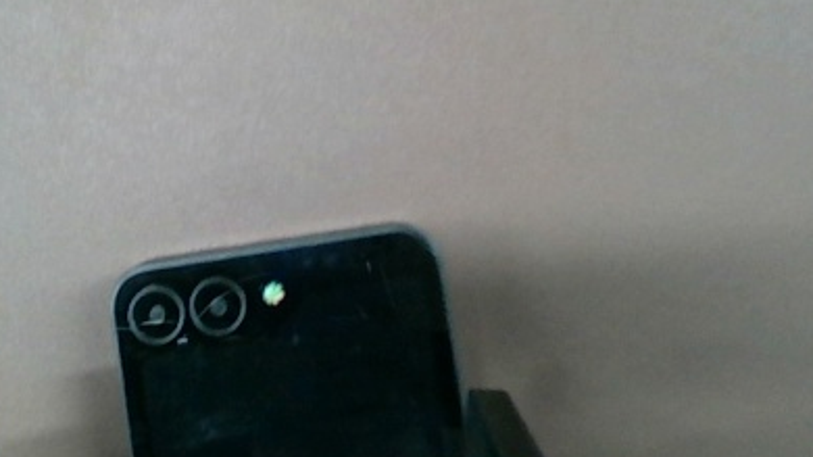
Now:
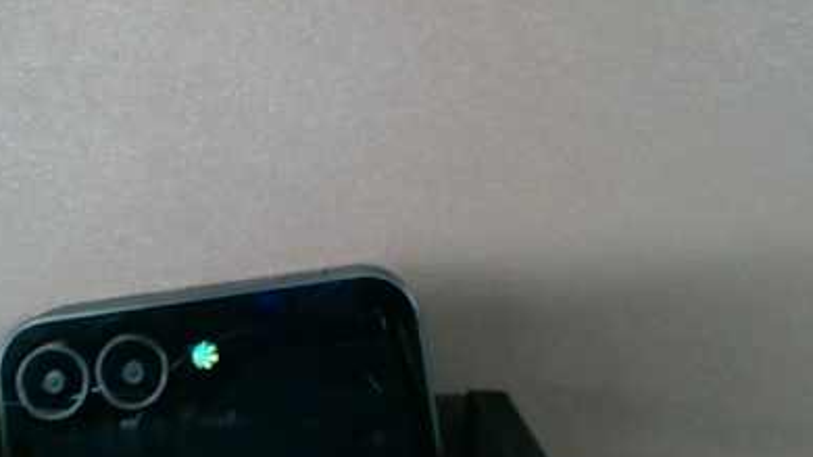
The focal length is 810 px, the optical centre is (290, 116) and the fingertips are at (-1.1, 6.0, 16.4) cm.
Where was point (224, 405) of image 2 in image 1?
[289, 332]
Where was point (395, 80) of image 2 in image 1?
[418, 73]
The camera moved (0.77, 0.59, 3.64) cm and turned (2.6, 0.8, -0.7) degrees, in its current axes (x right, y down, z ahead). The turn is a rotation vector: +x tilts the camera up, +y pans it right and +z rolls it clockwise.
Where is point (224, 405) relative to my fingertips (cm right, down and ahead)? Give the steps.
In image 1: (289, 332)
Lens distortion: small
Corrected for the turn = (289, 332) rotated by (-2.6, -0.8, 0.7) degrees = (275, 372)
Shift in x = 275 - 224 = 51 px
Pixels from centre = 275 - 290 = -15 px
Depth = (focal length * move right - pixels from centre * move ahead) / shift = (810 * 0.77 - (-15) * 3.64) / 51 = (623.7 - (-54.6)) / 51 = 678.3 / 51 = 13.3 cm
Right of the camera = (x - centre x) * depth / focal length = (224 - 290) * 13.3 / 810 = -1.1 cm
Down from the camera = (y - centre y) * depth / focal length = (405 - 116) * 13.3 / 810 = 4.7 cm
Offset = (right, down, depth) - fingertips = (-1.1, 4.7, 13.3) - (-1.1, 6.0, 16.4) = (0.0, -1.3, -3.1) cm
Would closing now pinch that exact spot? maybe
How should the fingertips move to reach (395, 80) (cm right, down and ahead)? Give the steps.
In image 1: (418, 73)
Lens distortion: small
Corrected for the turn = (418, 73) rotated by (-2.6, -0.8, 0.7) degrees = (407, 111)
Shift in y = 111 - 80 = 31 px
Pixels from centre = 111 - 116 = -5 px
Depth = (focal length * move down - pixels from centre * move ahead) / shift = (810 * 0.59 - (-5) * 3.64) / 31 = (477.9 - (-18.2)) / 31 = 496.1 / 31 = 16.0 cm
Right of the camera = (x - centre x) * depth / focal length = (395 - 290) * 16.0 / 810 = 2.1 cm
Down from the camera = (y - centre y) * depth / focal length = (80 - 116) * 16.0 / 810 = -0.7 cm
Offset = (right, down, depth) - fingertips = (2.1, -0.7, 16.0) - (-1.1, 6.0, 16.4) = (3.2, -6.7, -0.4) cm
Would closing now pinch that exact spot? no
